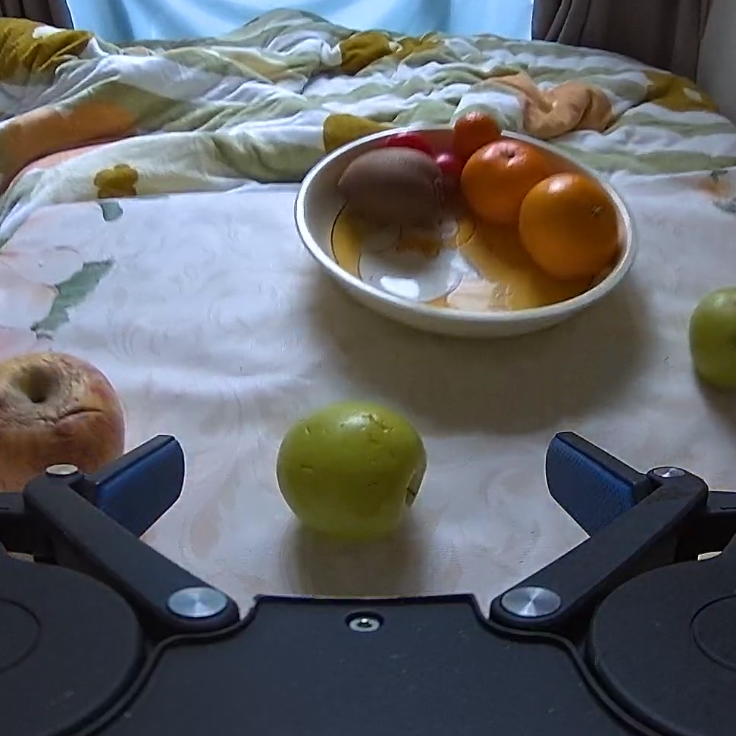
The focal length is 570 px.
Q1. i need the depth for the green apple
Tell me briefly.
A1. Depth: 0.185 m.

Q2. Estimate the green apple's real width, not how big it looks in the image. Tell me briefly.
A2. Something like 0.052 m.

